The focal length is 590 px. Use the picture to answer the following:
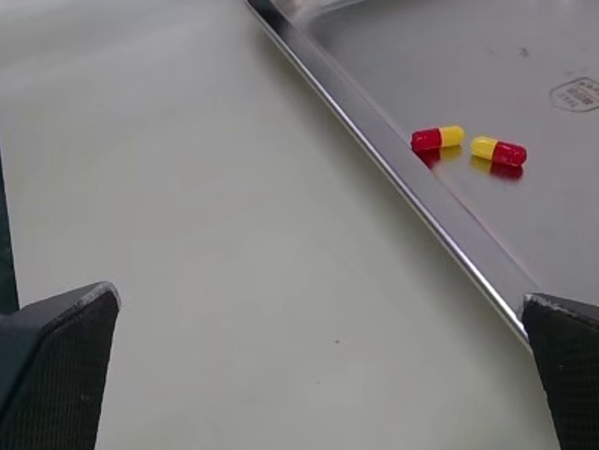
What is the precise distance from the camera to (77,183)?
236 millimetres

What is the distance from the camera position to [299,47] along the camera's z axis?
24.7 cm

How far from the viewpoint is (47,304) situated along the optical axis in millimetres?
81

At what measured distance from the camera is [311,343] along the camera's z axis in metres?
0.170

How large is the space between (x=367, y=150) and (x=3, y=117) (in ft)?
0.616

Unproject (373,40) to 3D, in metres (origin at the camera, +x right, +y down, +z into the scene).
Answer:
(0.035, -0.087, 0.286)

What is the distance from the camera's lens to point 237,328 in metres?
0.176

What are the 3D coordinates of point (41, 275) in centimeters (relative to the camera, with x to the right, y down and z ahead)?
(-9.0, 1.8, 20.1)

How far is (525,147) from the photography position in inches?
8.63

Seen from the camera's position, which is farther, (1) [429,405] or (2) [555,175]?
(2) [555,175]

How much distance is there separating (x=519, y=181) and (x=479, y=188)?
1.4cm

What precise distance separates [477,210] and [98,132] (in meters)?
0.165

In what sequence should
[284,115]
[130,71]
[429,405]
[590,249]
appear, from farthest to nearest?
[130,71]
[284,115]
[590,249]
[429,405]

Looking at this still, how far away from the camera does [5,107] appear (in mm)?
287

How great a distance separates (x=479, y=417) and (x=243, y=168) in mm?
127

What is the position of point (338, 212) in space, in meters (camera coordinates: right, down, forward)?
(0.013, -0.004, 0.207)

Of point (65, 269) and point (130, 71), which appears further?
point (130, 71)

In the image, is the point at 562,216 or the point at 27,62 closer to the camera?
the point at 562,216

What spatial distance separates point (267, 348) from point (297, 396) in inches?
0.73

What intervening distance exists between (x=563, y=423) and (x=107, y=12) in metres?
0.336

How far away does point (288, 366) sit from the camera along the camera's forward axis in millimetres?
165

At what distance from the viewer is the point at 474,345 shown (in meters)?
0.164

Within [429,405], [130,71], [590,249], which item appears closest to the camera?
[429,405]
